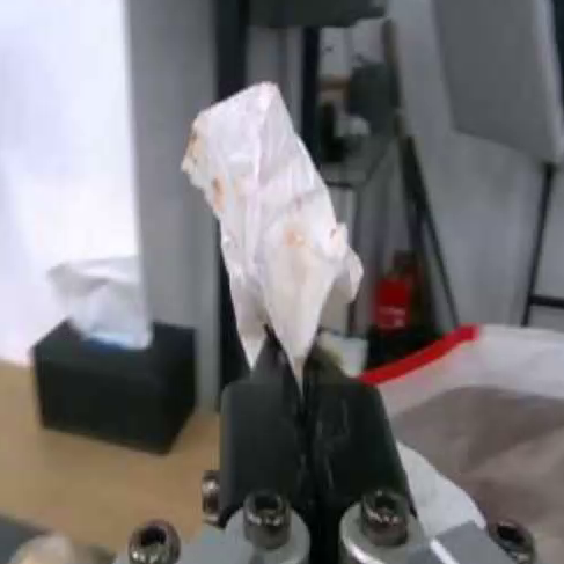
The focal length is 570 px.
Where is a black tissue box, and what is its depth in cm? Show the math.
Position in the image: (132, 398)
Edge pixels: (36, 387), (194, 388)
Span in the image = √((194 - 36)² + (388 - 387)²) = 158 px
Actual span ≈ 22.3 cm
Distance = focal length · actual span / span in the image = 570 · 22.3 / 158 = 80.4 cm
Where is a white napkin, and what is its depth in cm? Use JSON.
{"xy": [286, 250], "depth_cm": 12.5}
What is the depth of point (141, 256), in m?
0.83
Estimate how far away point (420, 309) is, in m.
3.02
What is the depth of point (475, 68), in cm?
165.3
